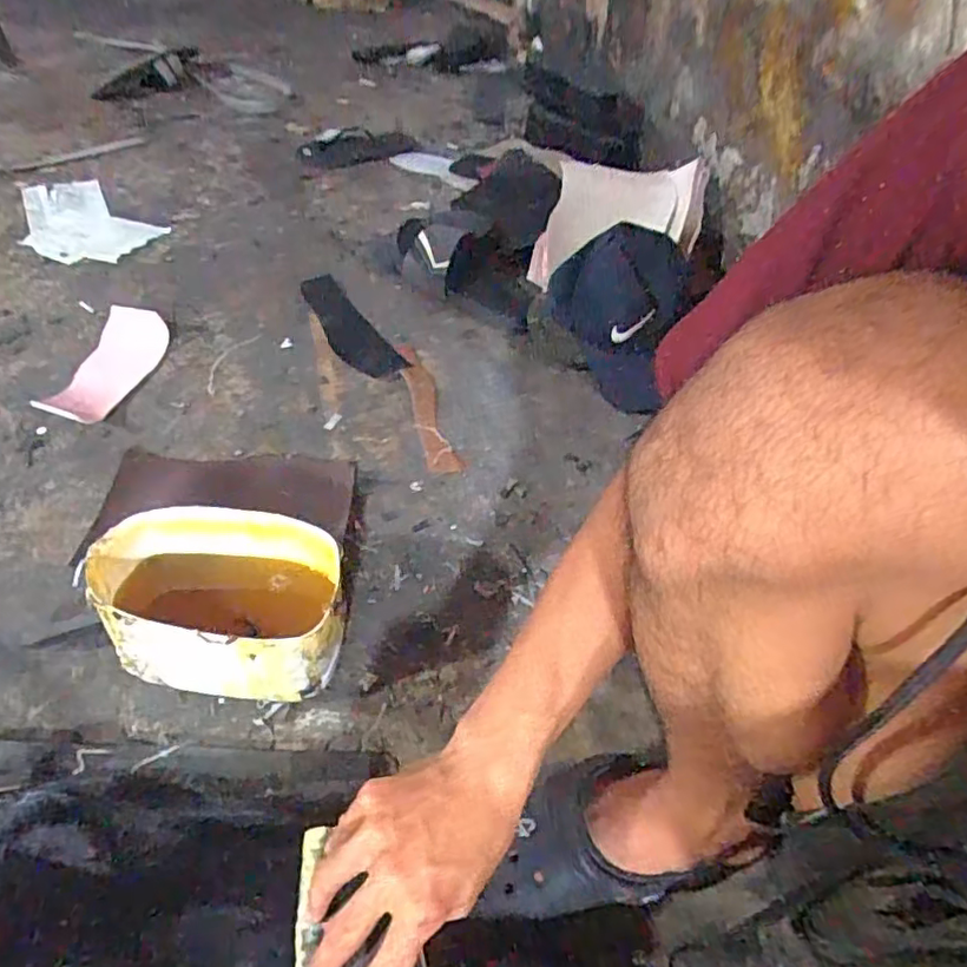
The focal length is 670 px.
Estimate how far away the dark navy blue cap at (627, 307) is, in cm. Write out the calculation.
Endpoints: (628, 223), (628, 414)
Physical size ~ 26.7 cm
Size in the image = 414 - 223 = 191 px
Distance = focal length * physical size / size in the image = 670 * 26.7 / 191 = 93.7 cm
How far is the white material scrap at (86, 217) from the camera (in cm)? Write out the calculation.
Endpoints: (27, 230), (169, 227)
Physical size ~ 23.9 cm
Size in the image = sqrt((169 - 27)**2 + (230 - 227)**2) = 142 px
Distance = focal length * physical size / size in the image = 670 * 23.9 / 142 = 112.8 cm
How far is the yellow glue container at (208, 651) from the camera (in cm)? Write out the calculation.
Endpoints: (90, 604), (345, 604)
Physical size ~ 22.9 cm
Size in the image = 345 - 90 = 255 px
Distance = focal length * physical size / size in the image = 670 * 22.9 / 255 = 60.2 cm
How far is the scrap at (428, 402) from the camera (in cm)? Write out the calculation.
Endpoints: (404, 344), (447, 474)
Physical size ~ 18.5 cm
Size in the image = sqrt((447 - 404)**2 + (474 - 344)**2) = 137 px
Distance = focal length * physical size / size in the image = 670 * 18.5 / 137 = 90.5 cm
